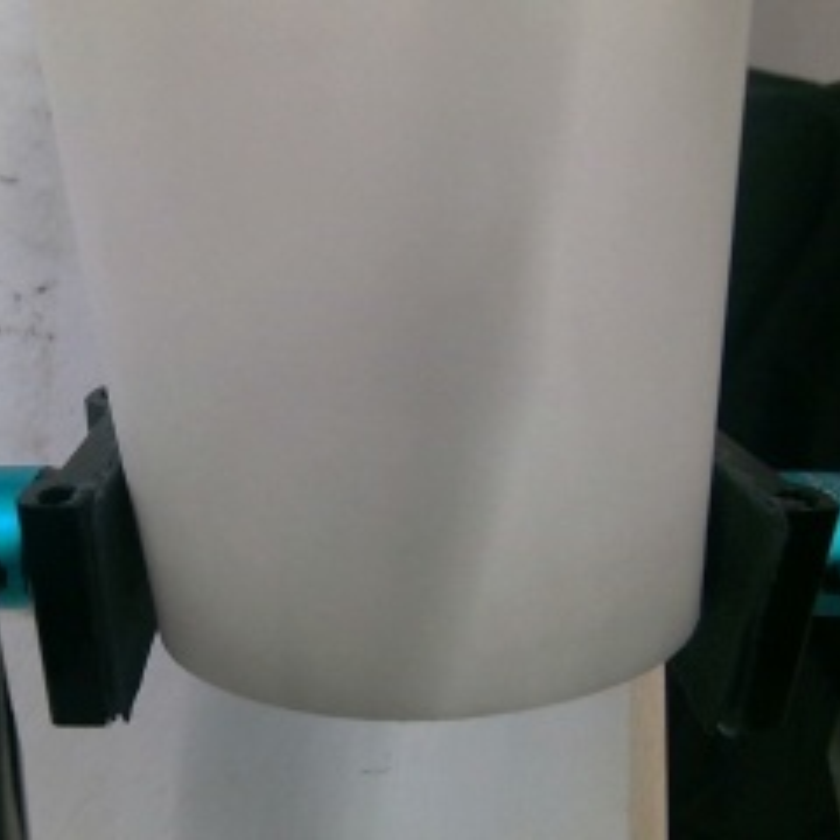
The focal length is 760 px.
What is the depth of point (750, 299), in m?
0.310
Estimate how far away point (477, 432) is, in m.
0.062
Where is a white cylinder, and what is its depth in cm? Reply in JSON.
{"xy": [400, 187], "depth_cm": 5.6}
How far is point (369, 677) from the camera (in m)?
0.068
